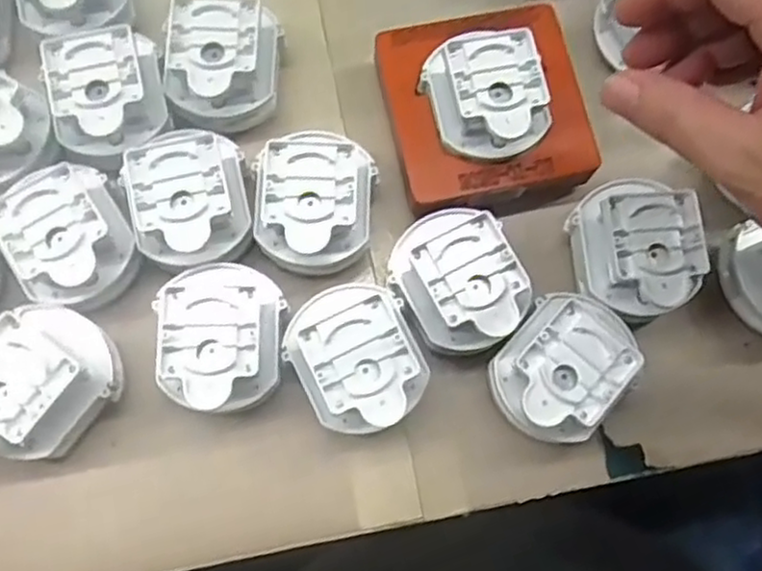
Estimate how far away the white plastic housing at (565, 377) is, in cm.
35.2
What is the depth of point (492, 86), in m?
0.348
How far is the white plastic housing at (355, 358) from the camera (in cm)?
35.0
